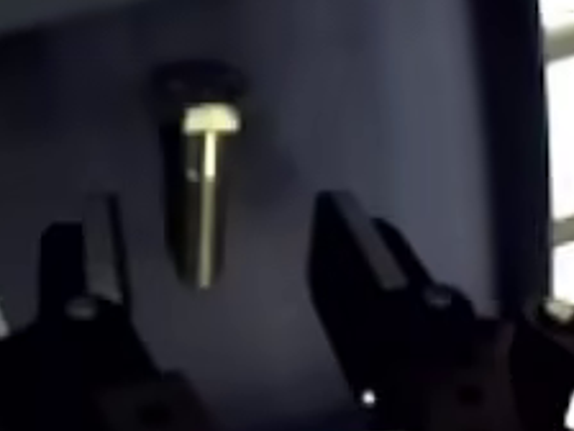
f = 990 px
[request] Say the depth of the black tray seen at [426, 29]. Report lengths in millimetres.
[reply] 193 millimetres.
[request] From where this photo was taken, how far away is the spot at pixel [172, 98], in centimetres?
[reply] 18.4 centimetres.
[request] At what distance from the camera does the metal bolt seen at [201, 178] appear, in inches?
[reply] 7.3 inches.
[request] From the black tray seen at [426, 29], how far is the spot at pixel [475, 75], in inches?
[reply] 0.6 inches.
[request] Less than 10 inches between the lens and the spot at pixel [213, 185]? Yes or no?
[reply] Yes.
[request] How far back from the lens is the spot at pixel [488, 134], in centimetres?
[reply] 20.6 centimetres.
